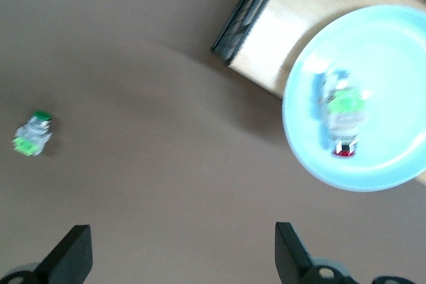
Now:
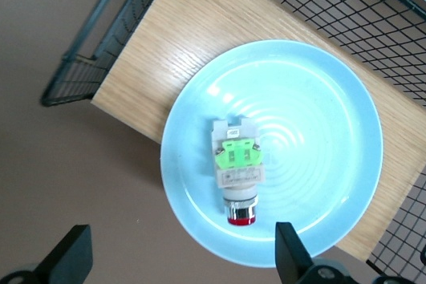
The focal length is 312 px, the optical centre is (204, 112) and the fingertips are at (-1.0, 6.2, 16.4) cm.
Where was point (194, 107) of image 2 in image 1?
[308, 65]
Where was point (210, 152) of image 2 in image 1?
[319, 101]
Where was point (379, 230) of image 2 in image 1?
out of view
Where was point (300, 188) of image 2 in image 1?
[390, 130]
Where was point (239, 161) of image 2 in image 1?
[347, 107]
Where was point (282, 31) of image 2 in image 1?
out of view
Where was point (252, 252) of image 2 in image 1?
[350, 178]
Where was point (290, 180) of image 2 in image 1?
[382, 123]
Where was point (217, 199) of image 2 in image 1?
[321, 138]
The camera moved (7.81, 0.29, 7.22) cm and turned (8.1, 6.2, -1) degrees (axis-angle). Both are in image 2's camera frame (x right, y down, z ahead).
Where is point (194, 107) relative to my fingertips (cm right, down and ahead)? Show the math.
In image 1: (308, 65)
Lens distortion: small
Without the rotation = (308, 65) rotated by (-8.1, -6.2, 1) degrees = (271, 112)
Shift in x = 271 - 194 = 77 px
Pixels from centre = 271 - 204 = 67 px
Depth = (focal length * move right - pixels from centre * move ahead) / shift = (312 * 7.81 - 67 * 7.22) / 77 = (2436.72 - 483.74) / 77 = 1952.98 / 77 = 25.4 cm
Right of the camera = (x - centre x) * depth / focal length = (194 - 204) * 25.4 / 312 = -0.8 cm
Down from the camera = (y - centre y) * depth / focal length = (107 - 112) * 25.4 / 312 = -0.4 cm
Offset = (right, down, depth) - fingertips = (-0.8, -0.4, 25.4) - (-1.0, 6.2, 16.4) = (0.2, -6.6, 9.0) cm
Between the fingers? no
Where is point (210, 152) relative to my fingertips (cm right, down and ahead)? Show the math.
In image 1: (319, 101)
Lens distortion: small
Without the rotation = (319, 101) rotated by (-8.1, -6.2, 1) degrees = (282, 147)
Shift in x = 282 - 210 = 72 px
Pixels from centre = 282 - 204 = 78 px
Depth = (focal length * move right - pixels from centre * move ahead) / shift = (312 * 7.81 - 78 * 7.22) / 72 = (2436.72 - 563.16) / 72 = 1873.56 / 72 = 26.0 cm
Right of the camera = (x - centre x) * depth / focal length = (210 - 204) * 26.0 / 312 = 0.5 cm
Down from the camera = (y - centre y) * depth / focal length = (152 - 112) * 26.0 / 312 = 3.3 cm
Offset = (right, down, depth) - fingertips = (0.5, 3.3, 26.0) - (-1.0, 6.2, 16.4) = (1.5, -2.9, 9.6) cm
Between the fingers? no
